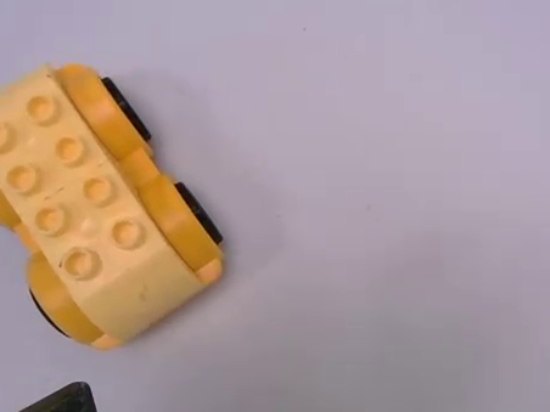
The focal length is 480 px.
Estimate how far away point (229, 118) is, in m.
0.194
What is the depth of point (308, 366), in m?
0.182
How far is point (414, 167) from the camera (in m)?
0.198
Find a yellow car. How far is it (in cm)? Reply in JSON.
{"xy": [83, 204], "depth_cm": 14.3}
